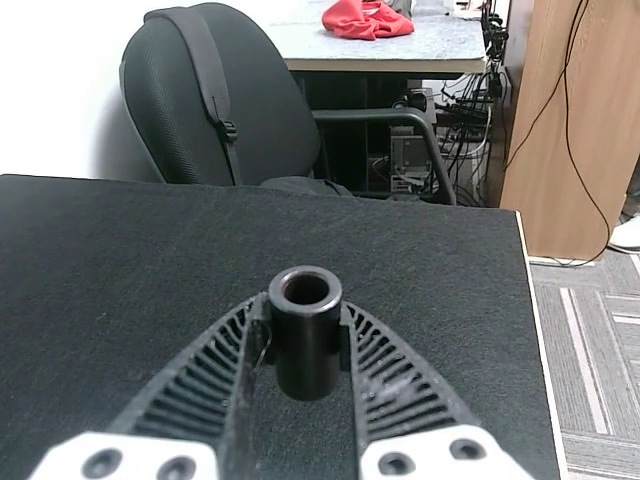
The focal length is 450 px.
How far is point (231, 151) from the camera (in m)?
0.803
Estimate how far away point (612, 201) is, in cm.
123.9
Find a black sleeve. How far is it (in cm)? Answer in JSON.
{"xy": [305, 335], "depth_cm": 11.9}
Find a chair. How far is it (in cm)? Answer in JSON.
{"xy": [216, 96], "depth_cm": 77.2}
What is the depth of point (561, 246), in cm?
136.0
